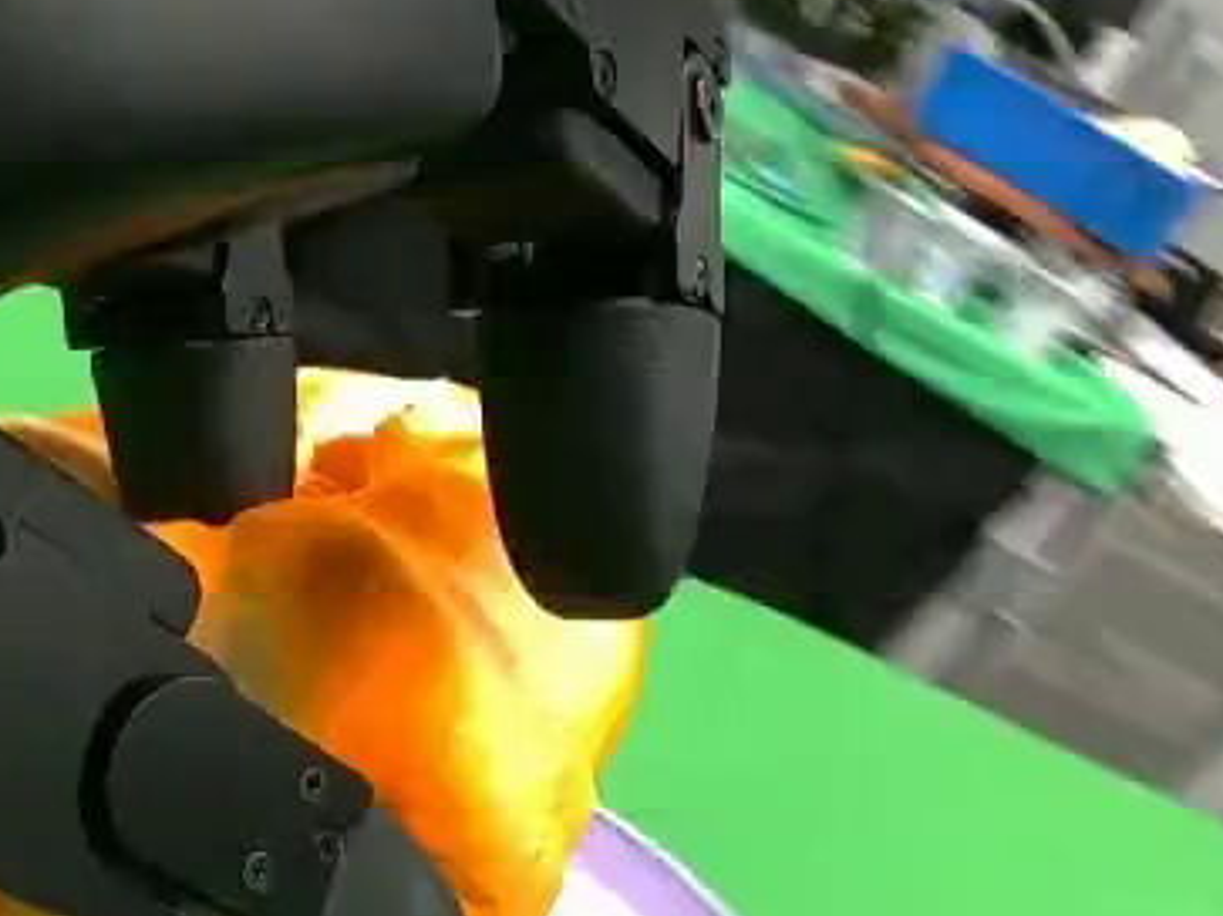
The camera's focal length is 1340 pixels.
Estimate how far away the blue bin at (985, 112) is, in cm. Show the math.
Actual size ≈ 22.8 cm
Edges: (935, 82), (1177, 228)
Apparent size = √((1177 - 935)² + (228 - 82)²) = 283 px
Distance from the camera = focal length · actual size / apparent size = 1340 · 22.8 / 283 = 108.0 cm
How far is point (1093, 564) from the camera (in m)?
1.163
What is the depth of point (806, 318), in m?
0.992
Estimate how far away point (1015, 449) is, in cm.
104.1
